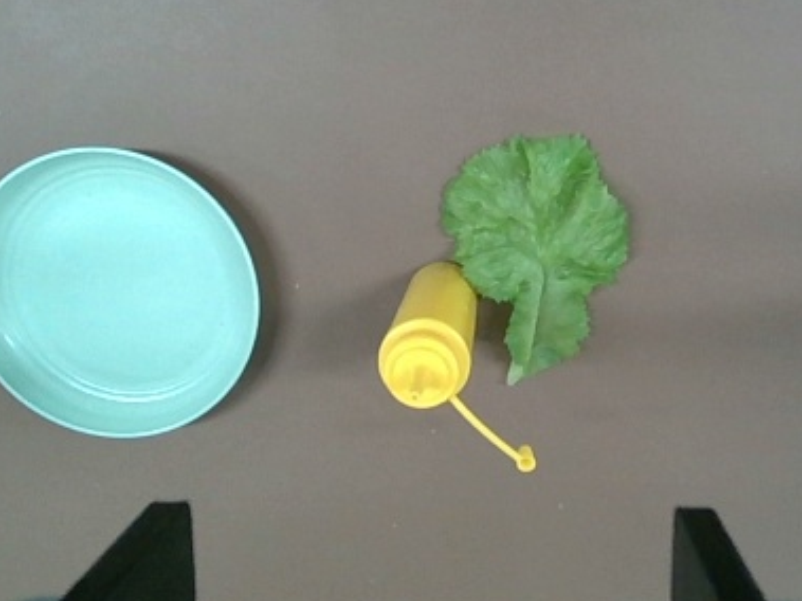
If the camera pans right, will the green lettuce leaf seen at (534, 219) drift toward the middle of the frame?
Yes.

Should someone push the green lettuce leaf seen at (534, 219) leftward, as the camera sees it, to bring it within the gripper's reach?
Yes.

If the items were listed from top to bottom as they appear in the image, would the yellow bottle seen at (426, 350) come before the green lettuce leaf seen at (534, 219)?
No.

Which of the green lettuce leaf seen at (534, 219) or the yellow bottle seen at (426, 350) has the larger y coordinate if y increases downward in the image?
The yellow bottle.

